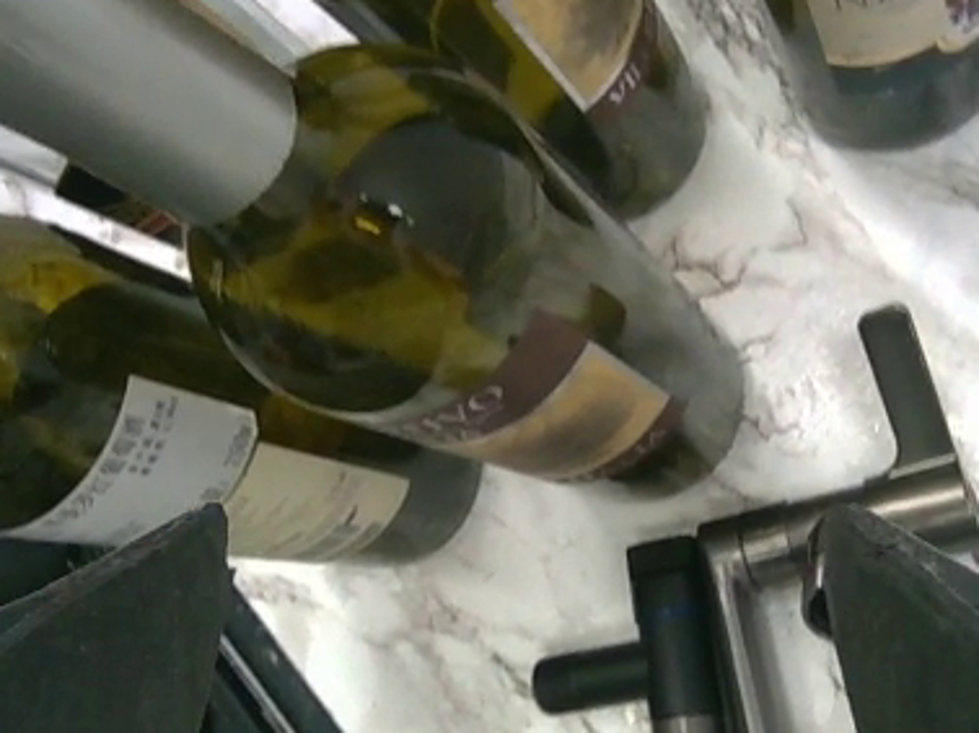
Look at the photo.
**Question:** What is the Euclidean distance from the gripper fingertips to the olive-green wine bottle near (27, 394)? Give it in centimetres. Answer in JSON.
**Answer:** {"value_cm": 12.6}

